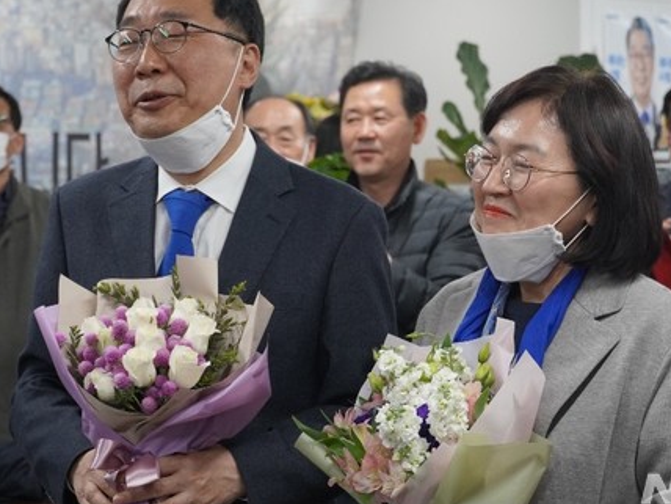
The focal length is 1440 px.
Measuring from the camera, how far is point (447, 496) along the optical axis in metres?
1.90

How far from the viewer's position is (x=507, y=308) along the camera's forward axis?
2236 millimetres

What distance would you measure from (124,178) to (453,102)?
16.0ft

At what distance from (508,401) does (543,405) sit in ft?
0.38

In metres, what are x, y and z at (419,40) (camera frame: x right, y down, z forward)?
(0.42, -1.05, 7.17)

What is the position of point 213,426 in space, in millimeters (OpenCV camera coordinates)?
(-176, 252, 2099)

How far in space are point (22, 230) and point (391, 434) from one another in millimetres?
3376

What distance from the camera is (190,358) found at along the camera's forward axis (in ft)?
6.35

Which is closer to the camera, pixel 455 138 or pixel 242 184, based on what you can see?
pixel 242 184

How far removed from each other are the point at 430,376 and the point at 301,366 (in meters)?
0.38

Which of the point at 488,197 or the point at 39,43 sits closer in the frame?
the point at 488,197

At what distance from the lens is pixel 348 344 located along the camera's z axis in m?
2.26

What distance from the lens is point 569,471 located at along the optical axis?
1.99 metres

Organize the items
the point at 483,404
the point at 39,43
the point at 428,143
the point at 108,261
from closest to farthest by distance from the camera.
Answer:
the point at 483,404 → the point at 108,261 → the point at 39,43 → the point at 428,143

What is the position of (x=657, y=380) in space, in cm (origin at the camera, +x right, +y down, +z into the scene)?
(44, 18, 197)

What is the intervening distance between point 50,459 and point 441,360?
68 centimetres

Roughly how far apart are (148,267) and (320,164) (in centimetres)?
256

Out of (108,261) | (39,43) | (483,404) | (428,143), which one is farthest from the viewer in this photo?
(428,143)

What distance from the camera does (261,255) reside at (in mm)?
2307

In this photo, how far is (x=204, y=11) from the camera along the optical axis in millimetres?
2382

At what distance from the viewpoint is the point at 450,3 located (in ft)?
23.8

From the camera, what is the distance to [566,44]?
7.54 meters
